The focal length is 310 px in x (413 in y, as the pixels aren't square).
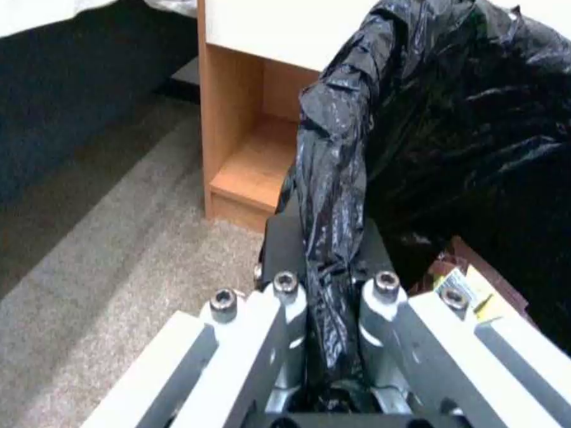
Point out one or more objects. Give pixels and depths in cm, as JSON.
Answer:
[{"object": "crinkled black bag", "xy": [466, 110], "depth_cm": 17.5}]

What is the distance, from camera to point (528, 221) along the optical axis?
8.05 inches

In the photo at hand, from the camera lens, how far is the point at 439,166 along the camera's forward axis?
0.194 metres

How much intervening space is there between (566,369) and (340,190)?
0.221ft

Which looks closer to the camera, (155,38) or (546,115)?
(546,115)

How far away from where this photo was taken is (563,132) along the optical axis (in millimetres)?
173

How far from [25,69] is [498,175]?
46.3 cm

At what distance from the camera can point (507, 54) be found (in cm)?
15.4

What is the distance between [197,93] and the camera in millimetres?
1000

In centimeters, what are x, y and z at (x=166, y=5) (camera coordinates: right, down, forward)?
(-19.3, -25.5, 49.8)

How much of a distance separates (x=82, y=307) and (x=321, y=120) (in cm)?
53.6

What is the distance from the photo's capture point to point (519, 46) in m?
0.152

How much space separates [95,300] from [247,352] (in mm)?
546

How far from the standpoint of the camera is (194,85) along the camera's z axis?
100.3 centimetres

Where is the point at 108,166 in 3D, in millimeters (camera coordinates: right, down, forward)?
(-431, -87, 748)

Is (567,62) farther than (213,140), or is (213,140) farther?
(213,140)

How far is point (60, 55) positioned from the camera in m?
0.379

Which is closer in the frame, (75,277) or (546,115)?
(546,115)
